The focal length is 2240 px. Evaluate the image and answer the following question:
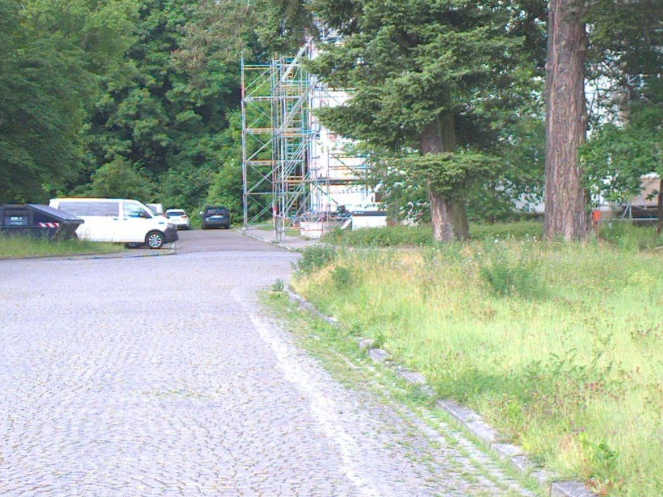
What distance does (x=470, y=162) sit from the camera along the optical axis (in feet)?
150

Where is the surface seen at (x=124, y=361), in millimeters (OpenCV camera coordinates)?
(-2074, 1126, 22494)

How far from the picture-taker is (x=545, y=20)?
50930 millimetres

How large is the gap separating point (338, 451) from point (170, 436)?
4.55 feet

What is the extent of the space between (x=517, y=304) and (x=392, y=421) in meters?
13.2

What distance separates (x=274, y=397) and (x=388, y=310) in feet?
32.9

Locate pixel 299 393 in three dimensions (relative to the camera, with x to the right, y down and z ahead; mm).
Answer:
(-266, 1194, 18592)

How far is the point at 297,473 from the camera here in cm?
1310

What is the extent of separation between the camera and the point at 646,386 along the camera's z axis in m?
16.8

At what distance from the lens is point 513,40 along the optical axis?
45962 mm

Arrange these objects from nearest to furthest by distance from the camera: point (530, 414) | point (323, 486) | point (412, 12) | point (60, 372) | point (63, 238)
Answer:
point (323, 486) → point (530, 414) → point (60, 372) → point (412, 12) → point (63, 238)

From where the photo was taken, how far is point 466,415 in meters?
16.4

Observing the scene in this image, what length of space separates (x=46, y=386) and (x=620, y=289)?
13861mm

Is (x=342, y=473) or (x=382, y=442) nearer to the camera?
(x=342, y=473)

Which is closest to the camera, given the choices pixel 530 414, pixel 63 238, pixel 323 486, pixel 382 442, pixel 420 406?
pixel 323 486

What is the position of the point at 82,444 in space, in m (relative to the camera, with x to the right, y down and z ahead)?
(-1.62, 1.26, 14.53)

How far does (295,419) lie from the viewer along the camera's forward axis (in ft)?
53.6

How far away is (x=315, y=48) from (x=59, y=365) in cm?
2643

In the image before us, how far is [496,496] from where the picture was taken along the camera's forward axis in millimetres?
12387

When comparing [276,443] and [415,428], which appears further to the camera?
[415,428]

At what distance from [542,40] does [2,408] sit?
98.2 feet

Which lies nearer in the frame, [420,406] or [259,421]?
[259,421]

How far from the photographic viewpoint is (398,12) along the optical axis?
45.1 meters
